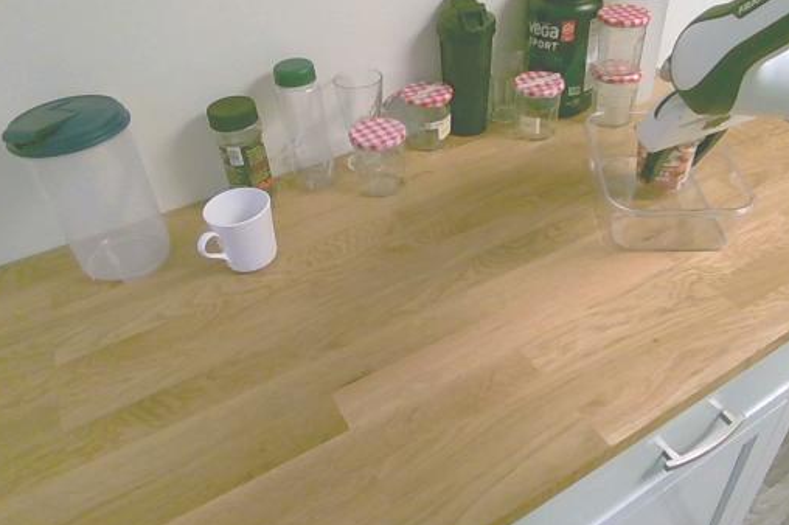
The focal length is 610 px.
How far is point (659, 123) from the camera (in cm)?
71.2
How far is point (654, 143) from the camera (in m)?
0.730
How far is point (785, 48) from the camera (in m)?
0.493
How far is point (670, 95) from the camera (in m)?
0.686
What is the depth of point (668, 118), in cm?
70.0
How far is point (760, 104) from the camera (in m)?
0.565
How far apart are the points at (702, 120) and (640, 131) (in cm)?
7.5
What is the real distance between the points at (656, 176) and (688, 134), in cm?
9.3
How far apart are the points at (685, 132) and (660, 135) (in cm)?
4.5
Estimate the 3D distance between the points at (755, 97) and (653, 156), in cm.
25.5
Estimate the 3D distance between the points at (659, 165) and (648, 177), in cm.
4.0
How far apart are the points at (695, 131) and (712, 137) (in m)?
0.077
